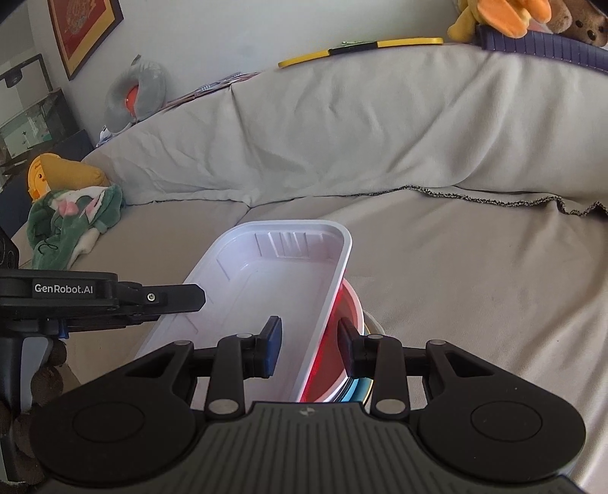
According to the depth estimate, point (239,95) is 56 cm from the camera.
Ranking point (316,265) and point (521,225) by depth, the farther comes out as point (521,225).
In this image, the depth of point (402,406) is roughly 6 cm.
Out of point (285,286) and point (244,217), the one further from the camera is point (244,217).
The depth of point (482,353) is 24 cm.
